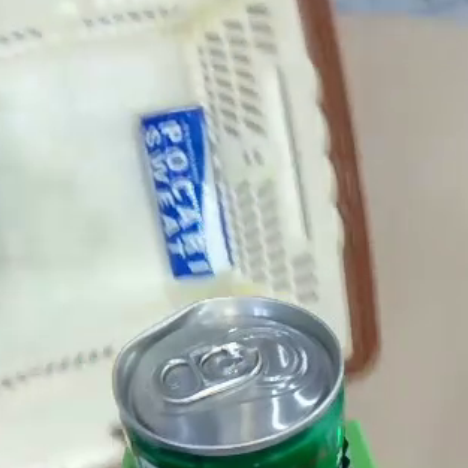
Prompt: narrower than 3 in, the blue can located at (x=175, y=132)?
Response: Yes.

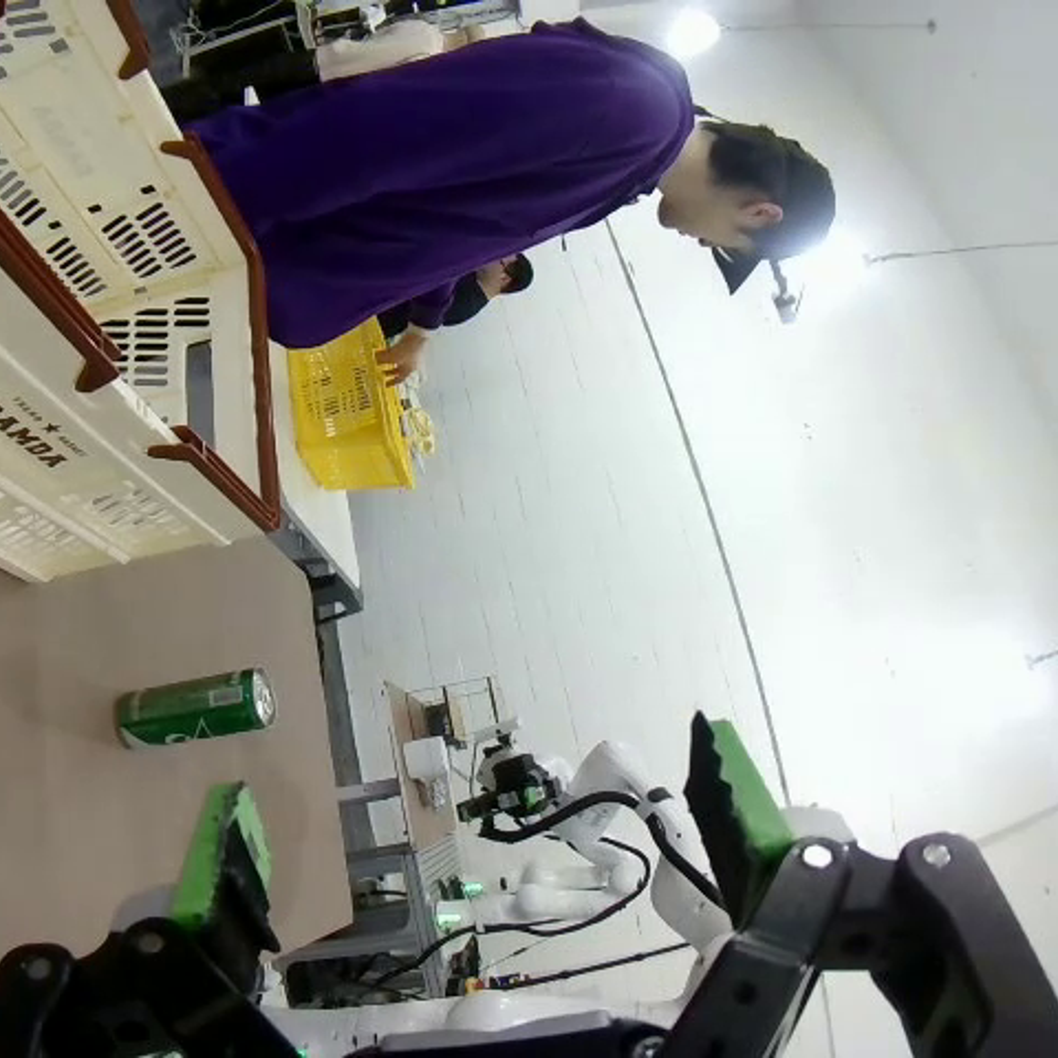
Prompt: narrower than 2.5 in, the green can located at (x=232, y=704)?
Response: Yes.

